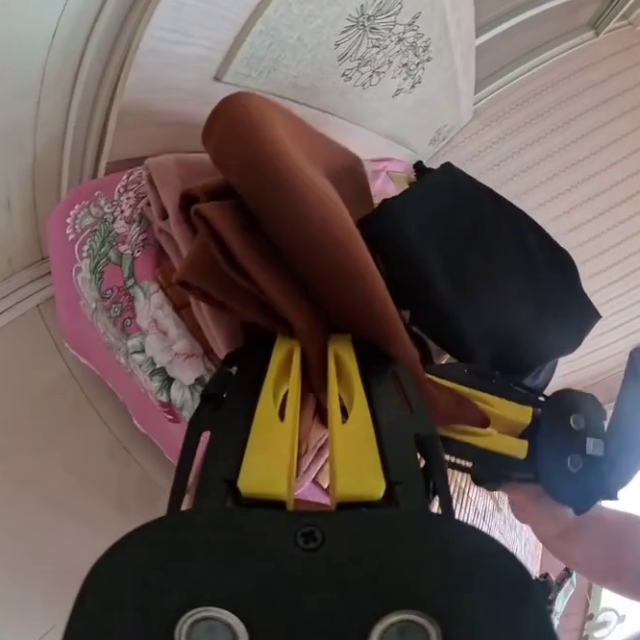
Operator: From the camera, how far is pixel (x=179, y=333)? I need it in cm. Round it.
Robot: around 24 cm
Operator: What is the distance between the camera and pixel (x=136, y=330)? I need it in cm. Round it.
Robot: around 23 cm
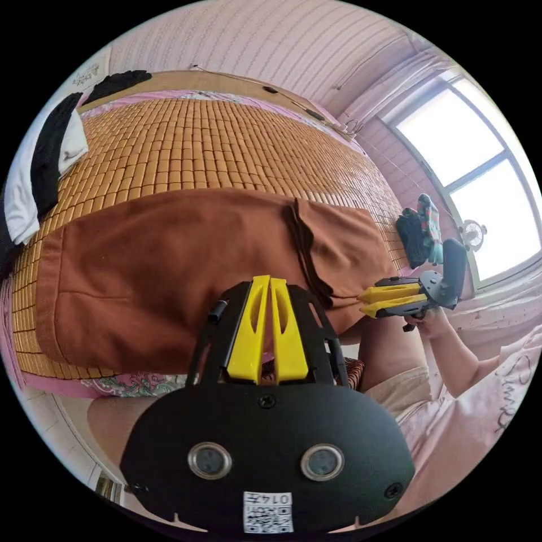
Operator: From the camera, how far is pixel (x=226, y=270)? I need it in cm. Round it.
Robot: around 20 cm
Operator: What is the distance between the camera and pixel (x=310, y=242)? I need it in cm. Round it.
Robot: around 26 cm
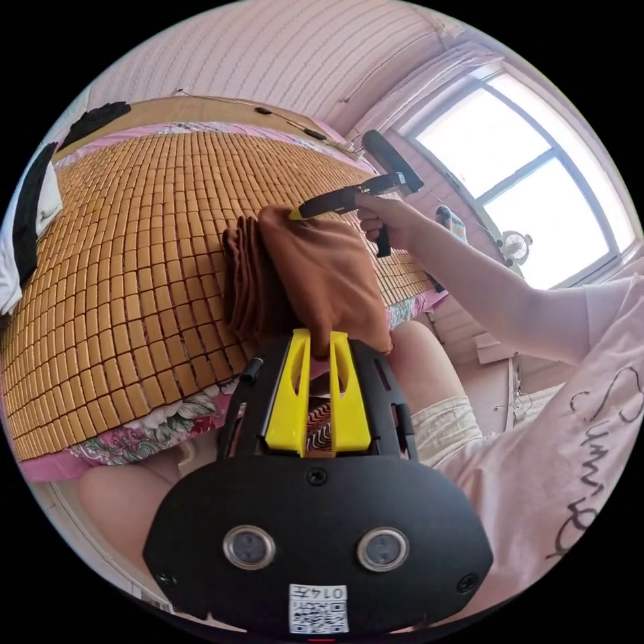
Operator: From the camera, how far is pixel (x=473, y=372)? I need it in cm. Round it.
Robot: around 127 cm
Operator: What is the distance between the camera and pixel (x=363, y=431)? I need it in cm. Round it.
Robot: around 6 cm
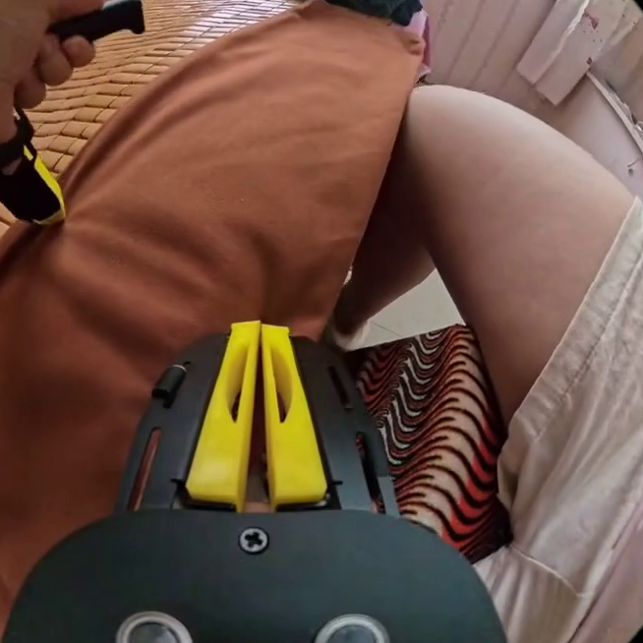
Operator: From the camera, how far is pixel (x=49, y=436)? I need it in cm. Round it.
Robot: around 11 cm
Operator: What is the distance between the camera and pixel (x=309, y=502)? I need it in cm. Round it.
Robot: around 6 cm
